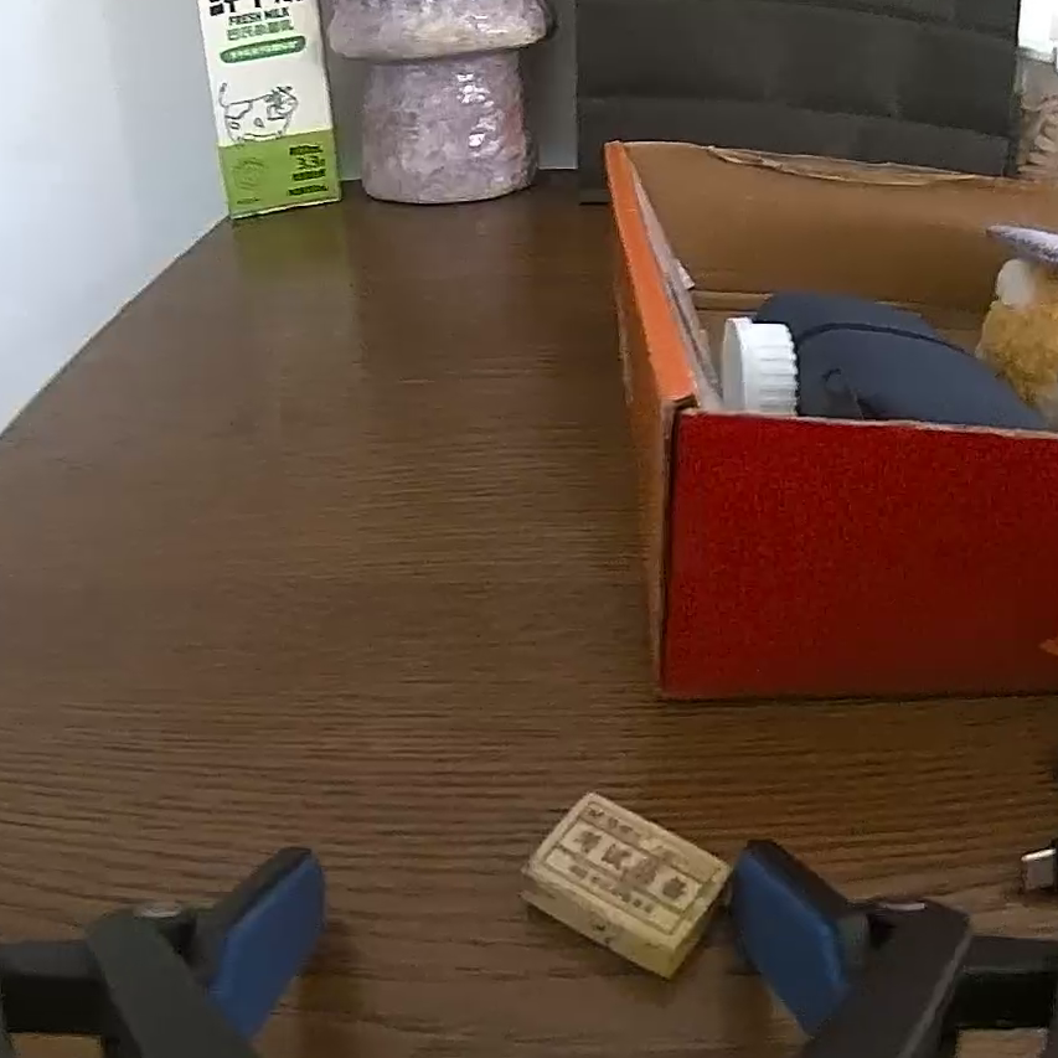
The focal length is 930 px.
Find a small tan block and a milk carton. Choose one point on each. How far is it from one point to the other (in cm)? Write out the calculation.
Small tan block: at (622, 898), depth ≈ 15.3 cm
Milk carton: at (266, 41), depth ≈ 45.3 cm
Difference in the image plane ≈ 43.2 cm
Depth difference = 45.3 − 15.3 = 30.0 cm
Straight-line distance = √(difference in the image plane² + depth difference²) = √(43.2² + 30.0²) = 52.6 cm
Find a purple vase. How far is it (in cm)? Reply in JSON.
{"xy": [434, 5], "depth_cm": 41.5}
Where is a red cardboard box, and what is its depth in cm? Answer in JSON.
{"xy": [1011, 576], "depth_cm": 16.9}
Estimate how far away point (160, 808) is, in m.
0.187
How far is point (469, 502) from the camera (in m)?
0.266
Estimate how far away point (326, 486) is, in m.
0.276
